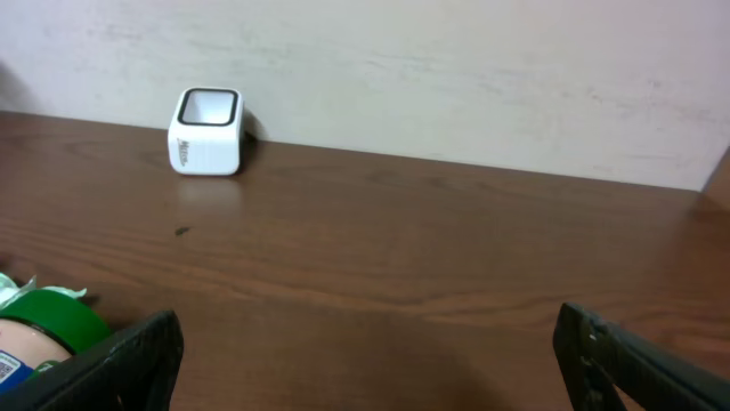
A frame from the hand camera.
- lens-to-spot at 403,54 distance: 0.534 meters
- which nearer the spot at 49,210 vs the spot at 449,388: The spot at 449,388
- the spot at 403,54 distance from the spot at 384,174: 0.175 meters
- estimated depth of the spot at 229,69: 0.562 meters
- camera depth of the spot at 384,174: 0.549 meters
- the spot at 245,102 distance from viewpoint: 0.588 meters
